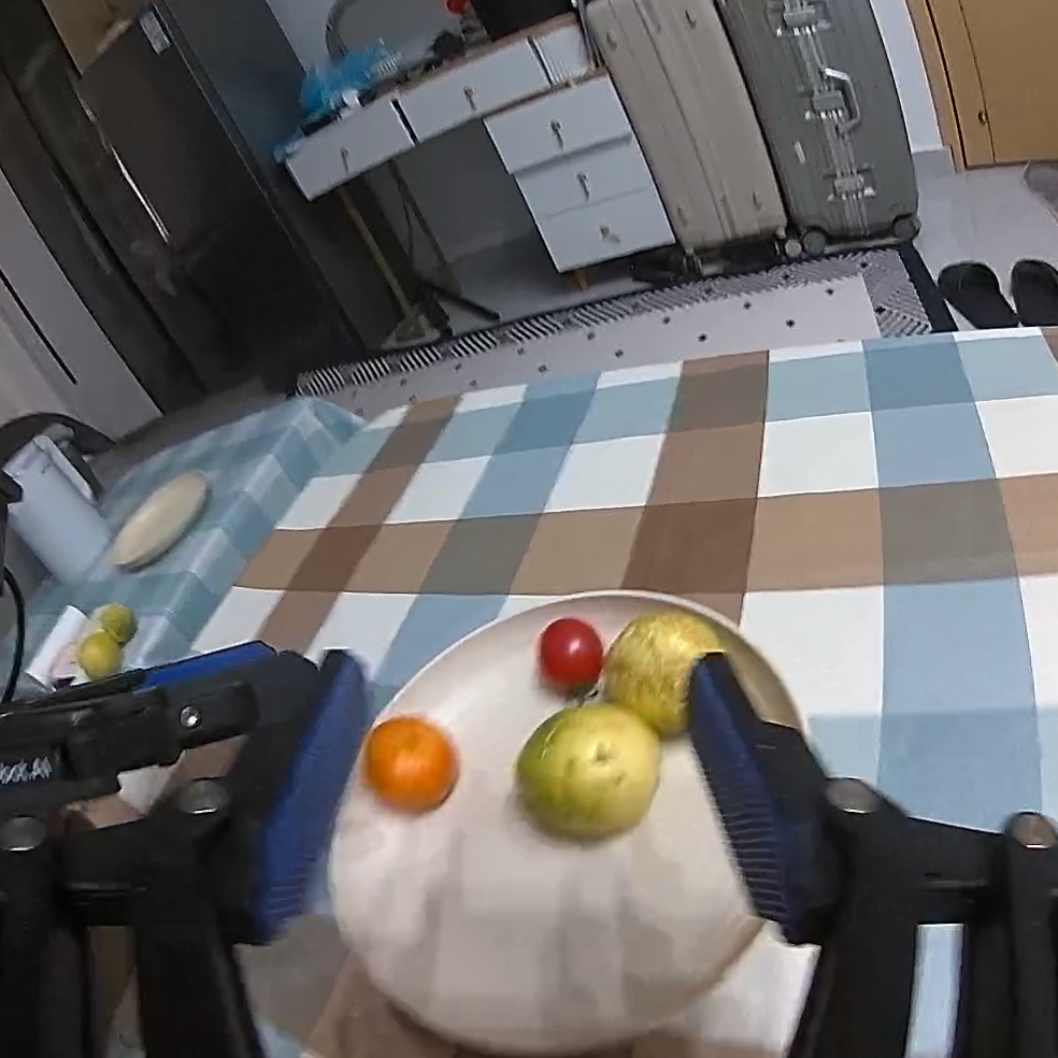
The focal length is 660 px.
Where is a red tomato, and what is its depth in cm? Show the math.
Position in the image: (569, 652)
Endpoints: (570, 618), (570, 687)
Span in pixels = 687 − 618 = 69 px
Real span ≈ 3.0 cm
Depth = focal length × real span ÷ span in pixels = 660 × 3.0 ÷ 69 = 28.7 cm
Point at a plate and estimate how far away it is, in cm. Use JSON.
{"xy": [169, 511], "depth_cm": 89.4}
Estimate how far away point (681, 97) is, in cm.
131.1
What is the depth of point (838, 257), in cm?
141.5
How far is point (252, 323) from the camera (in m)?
2.159
